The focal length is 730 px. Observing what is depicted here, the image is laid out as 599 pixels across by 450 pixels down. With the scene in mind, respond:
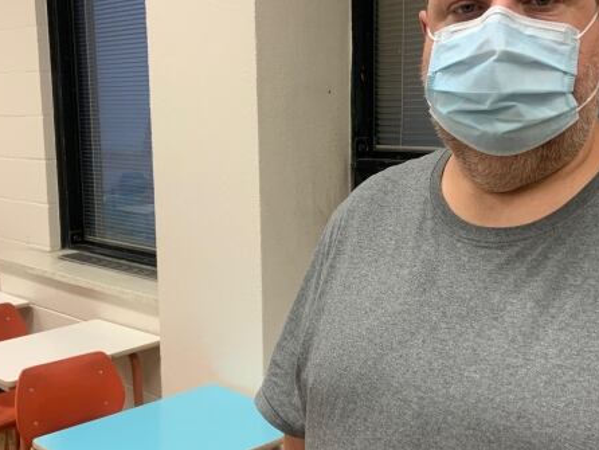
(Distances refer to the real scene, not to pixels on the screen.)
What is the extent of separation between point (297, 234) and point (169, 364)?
690mm

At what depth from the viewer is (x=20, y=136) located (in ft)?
11.6

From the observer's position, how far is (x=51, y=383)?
229cm

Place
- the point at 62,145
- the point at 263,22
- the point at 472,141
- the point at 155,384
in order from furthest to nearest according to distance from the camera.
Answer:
the point at 62,145, the point at 155,384, the point at 263,22, the point at 472,141

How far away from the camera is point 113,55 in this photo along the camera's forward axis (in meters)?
3.26

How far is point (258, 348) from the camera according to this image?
2191 mm

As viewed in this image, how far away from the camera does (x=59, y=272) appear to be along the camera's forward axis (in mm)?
3168

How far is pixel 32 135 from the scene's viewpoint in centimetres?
346

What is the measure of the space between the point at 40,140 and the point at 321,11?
1768mm

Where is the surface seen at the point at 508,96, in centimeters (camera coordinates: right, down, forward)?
(25, -16, 89)

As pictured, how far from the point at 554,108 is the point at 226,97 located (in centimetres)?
136

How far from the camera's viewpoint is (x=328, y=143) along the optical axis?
231cm

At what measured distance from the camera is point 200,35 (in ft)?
7.10

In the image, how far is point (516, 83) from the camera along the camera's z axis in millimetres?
879

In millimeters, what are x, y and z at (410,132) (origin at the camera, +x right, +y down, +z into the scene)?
(352, -296, 2329)

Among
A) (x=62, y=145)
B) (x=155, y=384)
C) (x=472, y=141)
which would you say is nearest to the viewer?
(x=472, y=141)

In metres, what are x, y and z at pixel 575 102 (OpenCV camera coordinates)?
(0.33, -0.15, 0.89)

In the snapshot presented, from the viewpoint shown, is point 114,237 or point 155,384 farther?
point 114,237

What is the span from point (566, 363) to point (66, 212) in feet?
10.0

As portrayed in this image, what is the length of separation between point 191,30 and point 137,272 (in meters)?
1.30

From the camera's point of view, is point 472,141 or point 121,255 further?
point 121,255

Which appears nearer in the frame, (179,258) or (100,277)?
(179,258)

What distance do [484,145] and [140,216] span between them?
2570mm
